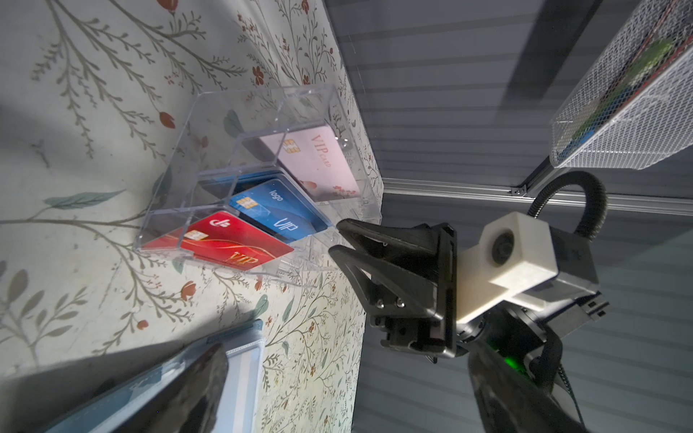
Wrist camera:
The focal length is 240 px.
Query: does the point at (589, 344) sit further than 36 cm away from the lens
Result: yes
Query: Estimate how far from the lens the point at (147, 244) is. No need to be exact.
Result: 13 cm
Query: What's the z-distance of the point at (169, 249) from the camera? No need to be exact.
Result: 13 cm
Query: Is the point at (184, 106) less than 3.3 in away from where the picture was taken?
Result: no
